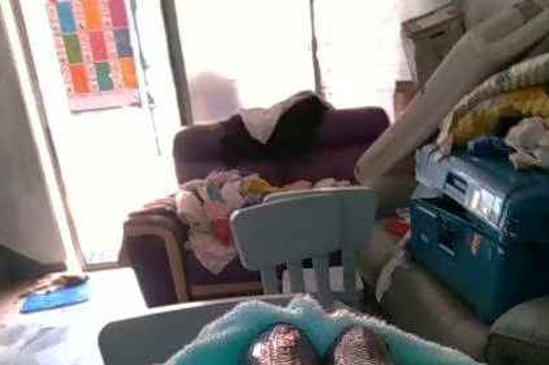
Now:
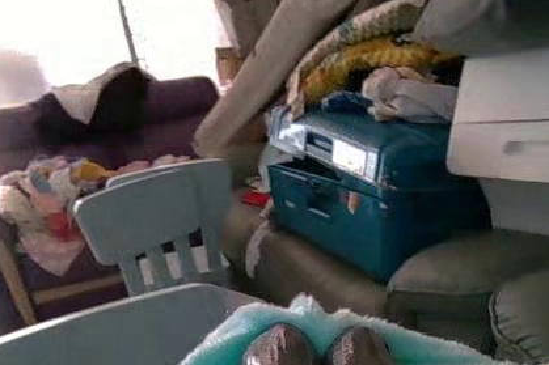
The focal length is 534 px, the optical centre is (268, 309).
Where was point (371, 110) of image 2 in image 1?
[512, 157]
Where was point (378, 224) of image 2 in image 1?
[494, 268]
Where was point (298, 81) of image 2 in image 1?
[450, 123]
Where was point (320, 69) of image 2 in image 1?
[472, 114]
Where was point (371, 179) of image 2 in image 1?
[494, 224]
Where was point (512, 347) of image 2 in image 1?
out of view
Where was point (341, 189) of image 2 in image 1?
[468, 229]
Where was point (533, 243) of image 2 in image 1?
out of view
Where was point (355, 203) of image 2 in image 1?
[477, 245]
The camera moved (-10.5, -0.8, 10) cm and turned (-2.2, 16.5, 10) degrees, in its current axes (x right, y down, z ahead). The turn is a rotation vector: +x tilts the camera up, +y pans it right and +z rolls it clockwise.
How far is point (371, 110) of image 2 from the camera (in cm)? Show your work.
Same point in image 1: (512, 157)
Lens distortion: small
With the camera's turn undone = (512, 157) rotated by (2.2, -16.5, -10) degrees = (317, 122)
Parallax in x = 317 - 371 = -54 px
Pixels from centre = 317 - 268 = 49 px
Depth = (focal length × move right - pixels from centre × move ahead) / parallax = (534 × (-10.5) - 49 × 10) / (-54) = (-5607 - 490) / (-54) = -6097 / (-54) = 112.9 cm
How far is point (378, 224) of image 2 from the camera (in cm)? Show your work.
Same point in image 1: (494, 268)
Lens distortion: small
With the camera's turn undone = (494, 268) rotated by (2.2, -16.5, -10) degrees = (318, 228)
Parallax in x = 318 - 378 = -60 px
Pixels from centre = 318 - 268 = 50 px
Depth = (focal length × move right - pixels from centre × move ahead) / parallax = (534 × (-10.5) - 50 × 10) / (-60) = (-5607 - 500) / (-60) = -6107 / (-60) = 101.8 cm
